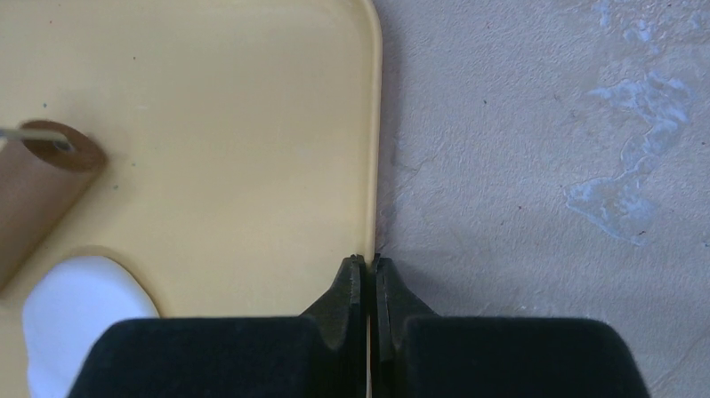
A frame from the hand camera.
Could the gripper sweep through the whole right half of the photo and hit the part of the tray @ (x=209, y=69)? no
Which image half, left or right, should the arm drop a lid in so it shares a side with the part of the tray @ (x=209, y=69)? left
